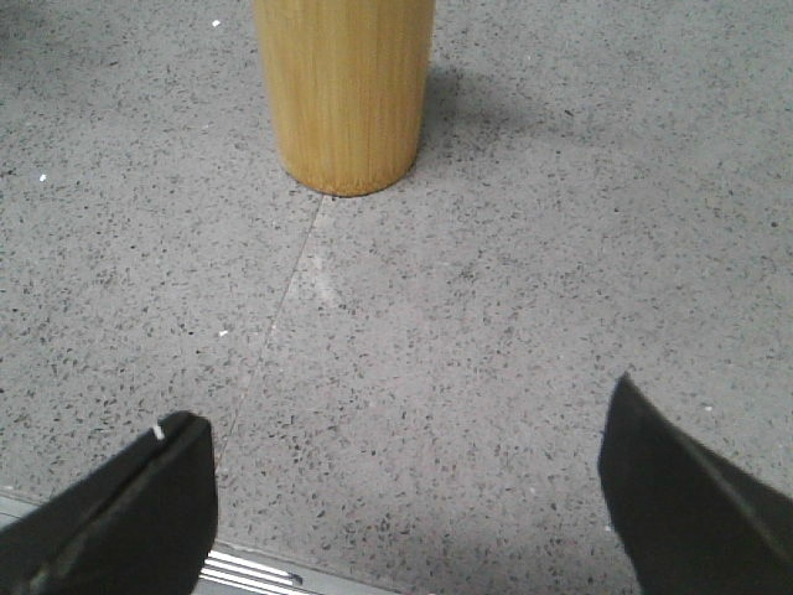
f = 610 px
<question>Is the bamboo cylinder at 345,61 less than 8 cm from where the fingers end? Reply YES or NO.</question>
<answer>NO.</answer>
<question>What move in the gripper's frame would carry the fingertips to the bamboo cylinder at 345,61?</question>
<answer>Left by 2.4 cm, then up by 6.8 cm, then forward by 17.3 cm.</answer>
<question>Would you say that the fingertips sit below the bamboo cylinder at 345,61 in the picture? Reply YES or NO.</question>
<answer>YES.</answer>
